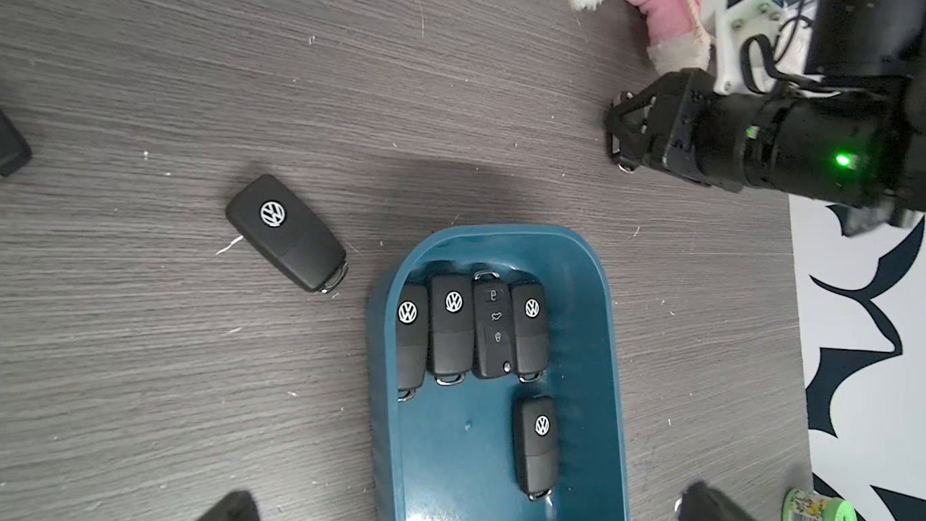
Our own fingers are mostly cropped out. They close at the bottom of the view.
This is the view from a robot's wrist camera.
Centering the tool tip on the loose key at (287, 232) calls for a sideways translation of 4 in to the left.
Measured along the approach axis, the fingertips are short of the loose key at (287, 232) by 7 in.
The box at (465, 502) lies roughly 9 in from the fingertips.
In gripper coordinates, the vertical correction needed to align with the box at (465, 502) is 7 in down.
